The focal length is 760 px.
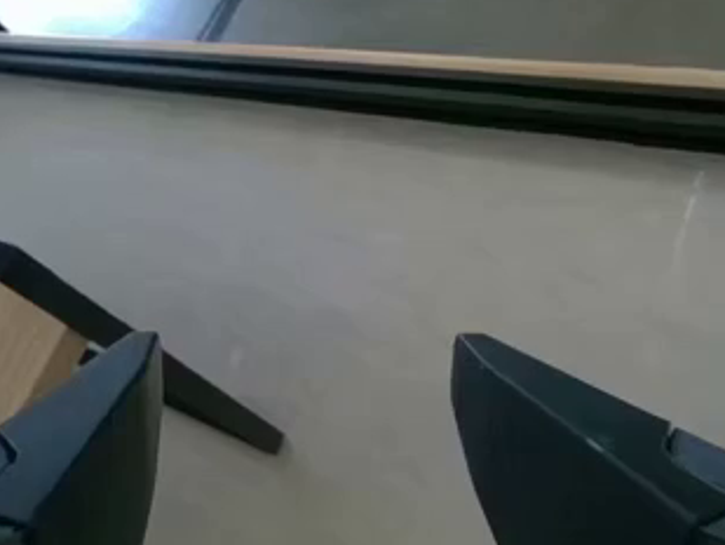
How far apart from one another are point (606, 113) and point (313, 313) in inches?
6.38

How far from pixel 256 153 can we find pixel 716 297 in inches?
9.60

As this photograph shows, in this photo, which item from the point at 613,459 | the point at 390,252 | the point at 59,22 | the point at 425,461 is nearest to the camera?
the point at 613,459

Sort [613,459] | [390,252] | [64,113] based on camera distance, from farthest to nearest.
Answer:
1. [64,113]
2. [390,252]
3. [613,459]

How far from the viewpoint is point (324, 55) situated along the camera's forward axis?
44.5 centimetres

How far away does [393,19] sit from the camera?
1666mm

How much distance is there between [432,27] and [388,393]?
1395 mm

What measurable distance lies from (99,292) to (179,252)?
2.17 inches

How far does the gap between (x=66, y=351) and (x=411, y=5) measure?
1.571 meters

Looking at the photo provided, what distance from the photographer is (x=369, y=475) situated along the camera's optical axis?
32.8 cm

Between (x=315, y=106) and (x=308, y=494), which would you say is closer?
(x=308, y=494)

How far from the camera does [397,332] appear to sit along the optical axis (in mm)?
354

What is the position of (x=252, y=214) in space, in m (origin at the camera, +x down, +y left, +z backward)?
(-0.032, 0.062, -0.417)

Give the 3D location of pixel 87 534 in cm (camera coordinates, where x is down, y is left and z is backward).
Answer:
(2.3, 2.5, -6.6)

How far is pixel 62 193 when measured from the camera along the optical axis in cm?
48.4

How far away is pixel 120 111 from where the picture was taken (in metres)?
0.500

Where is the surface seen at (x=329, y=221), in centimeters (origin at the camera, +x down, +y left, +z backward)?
(-2.6, 1.8, -39.6)

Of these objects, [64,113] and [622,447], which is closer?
[622,447]

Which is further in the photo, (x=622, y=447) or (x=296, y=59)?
(x=296, y=59)

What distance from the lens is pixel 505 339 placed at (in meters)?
0.334

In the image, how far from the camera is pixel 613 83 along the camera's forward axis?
36.1cm

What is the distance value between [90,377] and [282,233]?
0.321 metres

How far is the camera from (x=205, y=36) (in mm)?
1884
